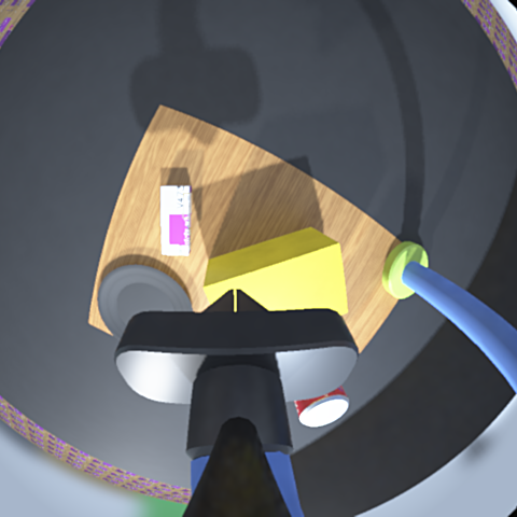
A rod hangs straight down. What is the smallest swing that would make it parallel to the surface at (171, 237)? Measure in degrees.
90 degrees.
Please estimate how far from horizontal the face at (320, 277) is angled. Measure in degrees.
0 degrees.
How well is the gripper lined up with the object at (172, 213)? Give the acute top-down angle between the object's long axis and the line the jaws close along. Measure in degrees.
86 degrees.
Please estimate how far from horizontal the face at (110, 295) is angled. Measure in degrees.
18 degrees.
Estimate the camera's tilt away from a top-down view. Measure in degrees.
20 degrees.
